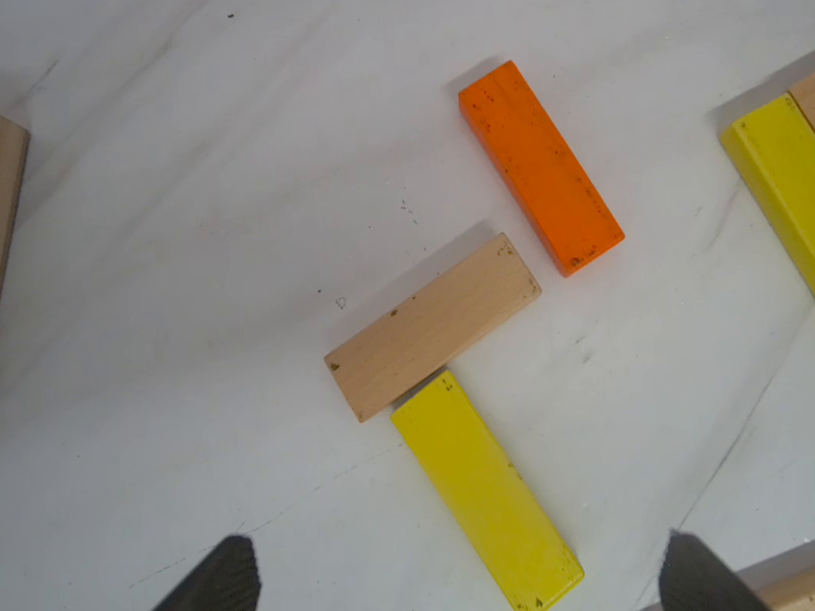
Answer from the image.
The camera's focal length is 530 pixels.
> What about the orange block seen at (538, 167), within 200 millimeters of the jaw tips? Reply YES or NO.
YES
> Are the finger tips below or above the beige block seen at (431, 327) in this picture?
below
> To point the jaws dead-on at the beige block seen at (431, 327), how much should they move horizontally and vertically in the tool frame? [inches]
0.5 to the left; 1.1 down
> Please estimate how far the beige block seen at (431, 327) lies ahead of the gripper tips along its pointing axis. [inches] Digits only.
4.6
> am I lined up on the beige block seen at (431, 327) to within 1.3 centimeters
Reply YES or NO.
NO
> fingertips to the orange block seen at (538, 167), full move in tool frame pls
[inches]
1.3 to the right; 1.0 up; 6.1 forward
